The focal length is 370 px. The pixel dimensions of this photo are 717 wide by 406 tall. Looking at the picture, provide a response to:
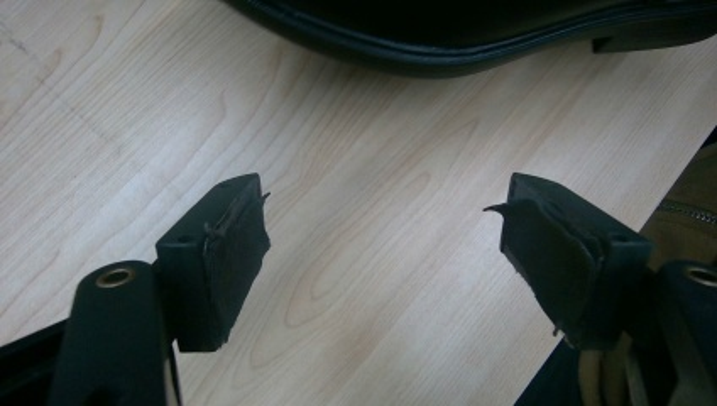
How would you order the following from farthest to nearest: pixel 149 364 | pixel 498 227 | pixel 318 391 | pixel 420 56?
pixel 498 227
pixel 318 391
pixel 420 56
pixel 149 364

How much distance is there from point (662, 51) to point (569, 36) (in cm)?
14.3

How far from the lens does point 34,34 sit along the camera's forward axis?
232mm

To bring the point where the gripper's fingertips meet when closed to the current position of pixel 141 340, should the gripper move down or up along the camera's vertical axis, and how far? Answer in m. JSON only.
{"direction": "down", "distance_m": 0.026}

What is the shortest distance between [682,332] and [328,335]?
0.180 metres

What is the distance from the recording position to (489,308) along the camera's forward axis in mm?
221

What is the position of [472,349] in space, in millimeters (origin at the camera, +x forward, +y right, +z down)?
(217, 68, 87)

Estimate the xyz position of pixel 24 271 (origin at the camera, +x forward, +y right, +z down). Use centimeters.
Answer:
(21.0, -19.3, 3.9)

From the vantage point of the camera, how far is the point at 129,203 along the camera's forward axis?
219mm

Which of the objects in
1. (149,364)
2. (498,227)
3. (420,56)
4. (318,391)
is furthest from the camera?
(498,227)

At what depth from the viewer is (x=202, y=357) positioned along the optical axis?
0.208 meters

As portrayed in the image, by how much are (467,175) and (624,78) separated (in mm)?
134

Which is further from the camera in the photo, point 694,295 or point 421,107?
point 421,107

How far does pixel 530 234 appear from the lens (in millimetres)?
93

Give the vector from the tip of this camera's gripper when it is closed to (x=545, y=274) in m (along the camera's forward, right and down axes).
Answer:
(-0.021, 0.040, 0.022)

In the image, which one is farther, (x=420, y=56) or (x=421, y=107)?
(x=421, y=107)

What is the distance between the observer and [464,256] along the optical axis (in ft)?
0.739

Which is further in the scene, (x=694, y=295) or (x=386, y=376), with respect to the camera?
(x=386, y=376)

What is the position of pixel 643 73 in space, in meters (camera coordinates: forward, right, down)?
(0.252, 0.197, -0.090)

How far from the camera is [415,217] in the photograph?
0.227 m

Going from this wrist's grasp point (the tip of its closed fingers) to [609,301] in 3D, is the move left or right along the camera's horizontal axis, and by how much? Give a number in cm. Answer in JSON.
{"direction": "right", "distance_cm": 4.5}

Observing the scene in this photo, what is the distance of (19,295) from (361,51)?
0.233 m

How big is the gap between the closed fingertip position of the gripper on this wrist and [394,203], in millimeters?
121

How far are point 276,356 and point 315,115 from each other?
146mm

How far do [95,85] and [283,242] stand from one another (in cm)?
15.5

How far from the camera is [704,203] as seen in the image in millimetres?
253

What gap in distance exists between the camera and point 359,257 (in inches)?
8.72
